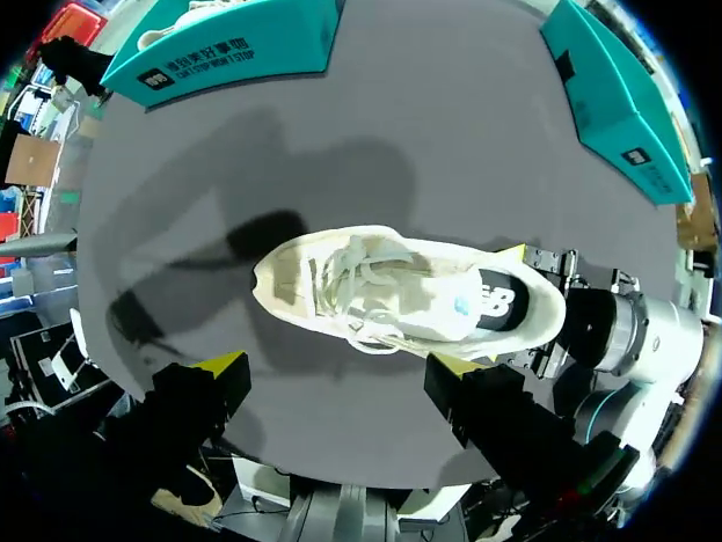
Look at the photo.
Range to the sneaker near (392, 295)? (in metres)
0.195m.

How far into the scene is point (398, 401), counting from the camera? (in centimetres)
27.9cm.

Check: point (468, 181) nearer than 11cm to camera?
No.

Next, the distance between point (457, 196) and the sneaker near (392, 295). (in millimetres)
144mm.

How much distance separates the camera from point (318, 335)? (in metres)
0.276m.

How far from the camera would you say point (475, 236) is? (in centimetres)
25.5cm.

